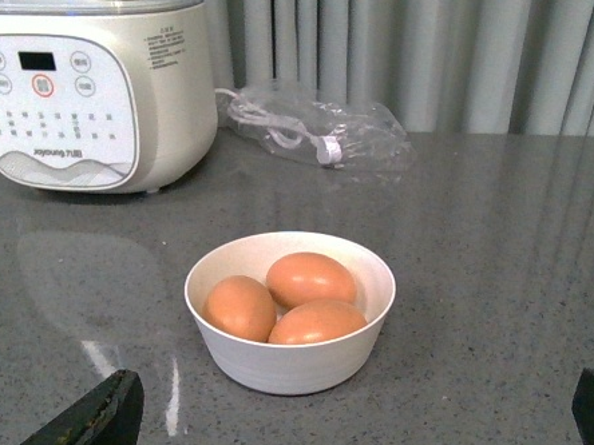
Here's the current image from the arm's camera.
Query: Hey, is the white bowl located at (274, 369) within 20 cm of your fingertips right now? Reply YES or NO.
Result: YES
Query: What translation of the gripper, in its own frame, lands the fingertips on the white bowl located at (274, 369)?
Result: left: 2 cm / down: 11 cm / forward: 13 cm
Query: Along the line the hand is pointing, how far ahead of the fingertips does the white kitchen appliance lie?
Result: roughly 37 cm
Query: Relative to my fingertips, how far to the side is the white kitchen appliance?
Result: left: 18 cm
